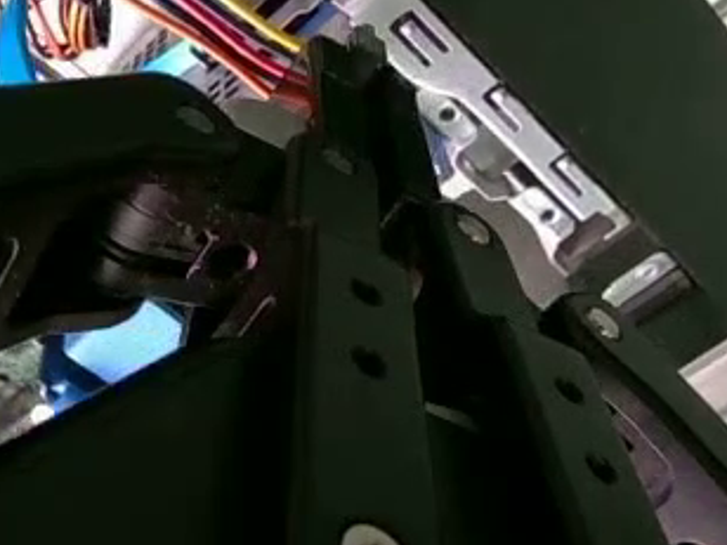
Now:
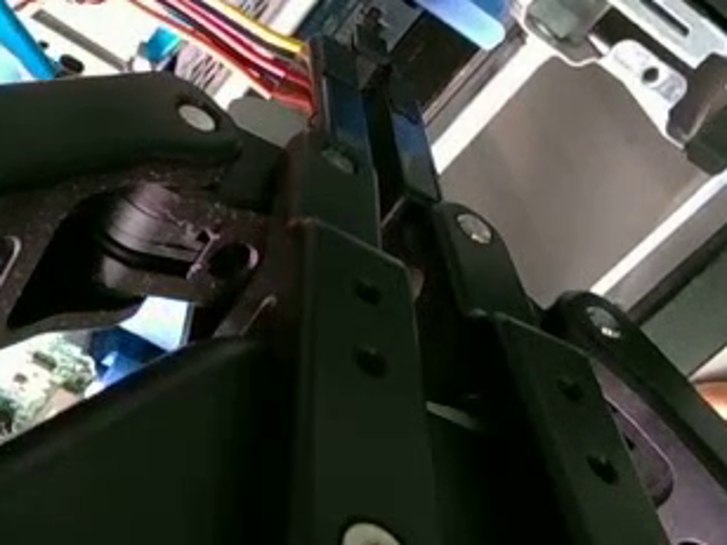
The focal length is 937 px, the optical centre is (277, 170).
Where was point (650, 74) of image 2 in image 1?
[547, 214]
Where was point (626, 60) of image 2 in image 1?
[530, 202]
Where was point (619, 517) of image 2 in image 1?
on the gripper
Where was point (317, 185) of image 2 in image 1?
on the gripper
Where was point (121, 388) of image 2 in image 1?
on the gripper
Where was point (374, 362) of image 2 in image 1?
on the gripper
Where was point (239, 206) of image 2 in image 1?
on the gripper
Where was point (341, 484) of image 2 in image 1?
on the gripper
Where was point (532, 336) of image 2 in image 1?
on the gripper
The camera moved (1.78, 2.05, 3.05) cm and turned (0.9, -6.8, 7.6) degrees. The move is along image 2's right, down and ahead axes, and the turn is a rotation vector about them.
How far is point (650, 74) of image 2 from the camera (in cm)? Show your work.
Match in image 1: (547, 214)
Lens distortion: small
Corrected for the turn = (547, 214) rotated by (-0.9, 6.8, -7.6) degrees = (677, 186)
Disparity in y = 186 - 74 = 112 px
Pixels from centre = 186 - 170 = 16 px
Depth = (focal length * move down - pixels from centre * move ahead) / disparity = (937 * 2.05 - 16 * 3.05) / 112 = (1920.85 - 48.8) / 112 = 1872.05 / 112 = 16.7 cm
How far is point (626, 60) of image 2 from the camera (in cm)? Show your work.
Match in image 1: (530, 202)
Lens distortion: small
Corrected for the turn = (530, 202) rotated by (-0.9, 6.8, -7.6) degrees = (657, 176)
Disparity in y = 176 - 60 = 116 px
Pixels from centre = 176 - 170 = 6 px
Depth = (focal length * move down - pixels from centre * move ahead) / disparity = (937 * 2.05 - 6 * 3.05) / 116 = (1920.85 - 18.3) / 116 = 1902.55 / 116 = 16.4 cm
